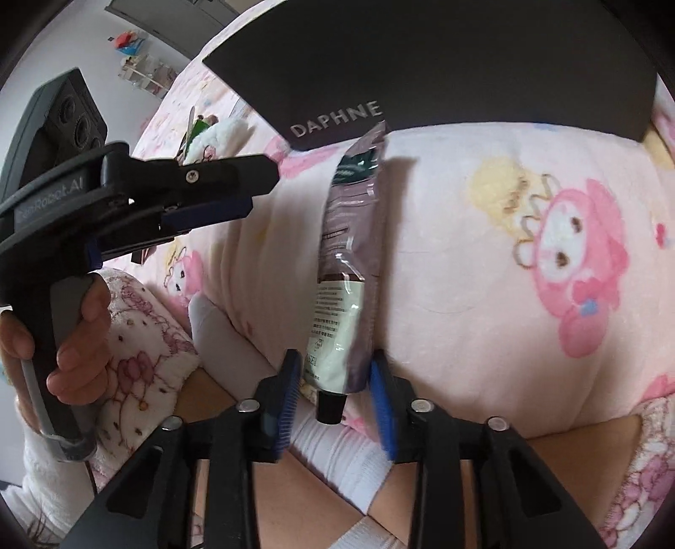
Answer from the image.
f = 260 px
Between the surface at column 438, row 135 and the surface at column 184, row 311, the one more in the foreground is the surface at column 438, row 135.
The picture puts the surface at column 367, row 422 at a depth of 122 mm.
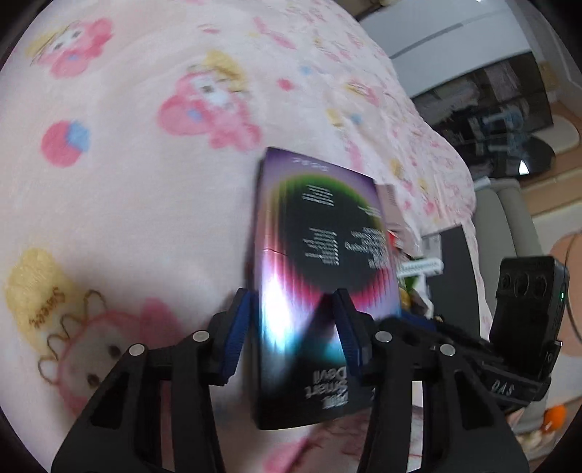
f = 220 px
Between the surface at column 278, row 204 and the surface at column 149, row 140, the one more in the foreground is the surface at column 149, row 140.
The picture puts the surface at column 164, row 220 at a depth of 96 mm.
